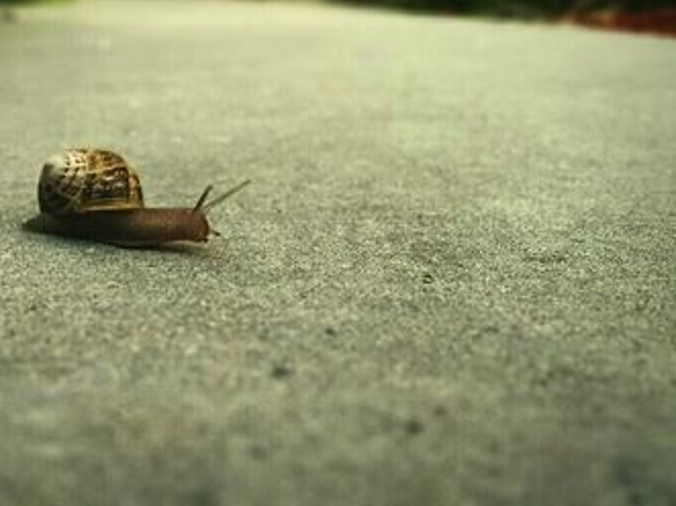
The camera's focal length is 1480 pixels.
Of pixel column 129, row 362 and the brown striped shell @ column 88, row 182, the one with the larger depth is the brown striped shell @ column 88, row 182.
In camera coordinates, pixel column 184, row 245 has a depth of 0.44m.
Pixel column 129, row 362 lies at a distance from the brown striped shell @ column 88, row 182 of about 0.09m.
Relative to the camera, pixel column 464, row 339 sits at a depth of 0.37m.
From where the picture was taken, pixel column 513, row 333 is about 0.38m away.
